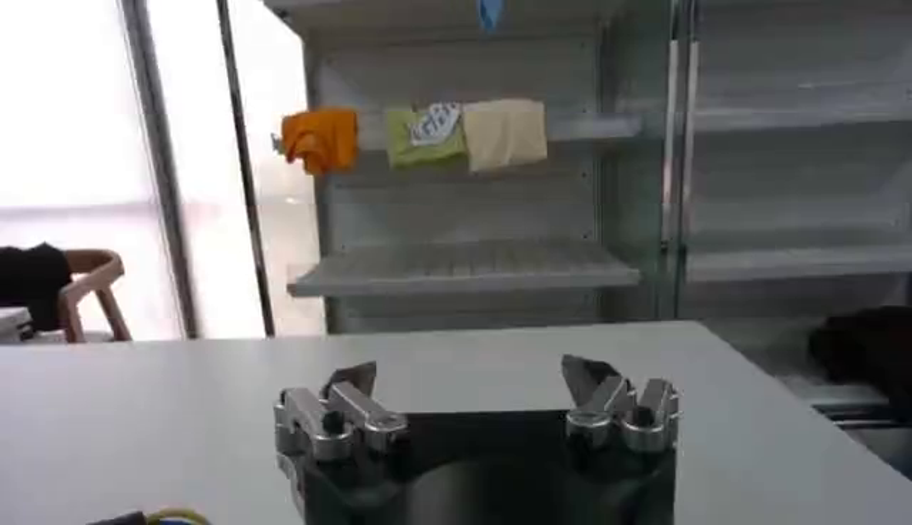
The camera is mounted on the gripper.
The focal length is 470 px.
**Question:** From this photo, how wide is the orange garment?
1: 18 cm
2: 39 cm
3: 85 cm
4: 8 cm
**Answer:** 1

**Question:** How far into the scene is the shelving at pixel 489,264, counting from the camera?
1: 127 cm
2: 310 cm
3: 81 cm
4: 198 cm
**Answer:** 1

